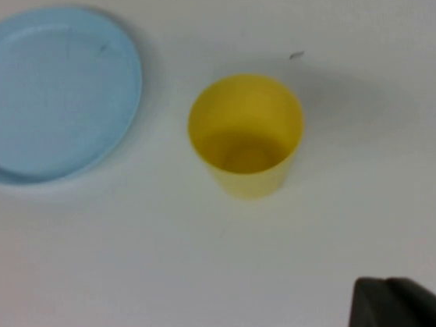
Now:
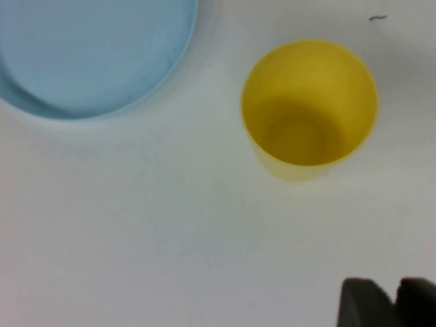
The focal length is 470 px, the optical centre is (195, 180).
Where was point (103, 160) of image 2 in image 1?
[78, 214]
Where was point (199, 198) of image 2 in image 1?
[171, 232]
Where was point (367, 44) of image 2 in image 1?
[292, 76]
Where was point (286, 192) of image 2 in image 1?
[247, 212]
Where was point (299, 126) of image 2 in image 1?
[247, 152]
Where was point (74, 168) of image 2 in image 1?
[52, 227]
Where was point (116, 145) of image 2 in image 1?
[88, 199]
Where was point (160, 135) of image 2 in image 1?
[127, 183]
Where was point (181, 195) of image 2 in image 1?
[154, 232]
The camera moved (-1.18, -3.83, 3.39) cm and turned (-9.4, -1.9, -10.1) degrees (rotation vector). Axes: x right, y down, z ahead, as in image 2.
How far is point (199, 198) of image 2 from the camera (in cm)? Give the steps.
Same point in image 1: (171, 232)
Lens distortion: small
Without the rotation = (171, 232) rotated by (9.4, 1.9, 10.1) degrees = (185, 151)
Shift in y = 151 − 198 = -47 px
Pixels from centre = 151 − 180 = -29 px
Depth = (focal length × move down − pixels from centre × move ahead) ÷ shift = (470 × (-3.83) − (-29) × 3.39) ÷ (-47) = (-1800.1 − (-98.31)) ÷ (-47) = -1701.79 ÷ (-47) = 36.2 cm
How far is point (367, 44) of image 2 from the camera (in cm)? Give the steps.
Same point in image 1: (292, 76)
Lens distortion: small
Without the rotation = (292, 76) rotated by (9.4, 1.9, 10.1) degrees = (338, 12)
Shift in y = 12 − 44 = -32 px
Pixels from centre = 12 − 180 = -168 px
Depth = (focal length × move down − pixels from centre × move ahead) ÷ shift = (470 × (-3.83) − (-168) × 3.39) ÷ (-32) = (-1800.1 − (-569.52)) ÷ (-32) = -1230.58 ÷ (-32) = 38.5 cm
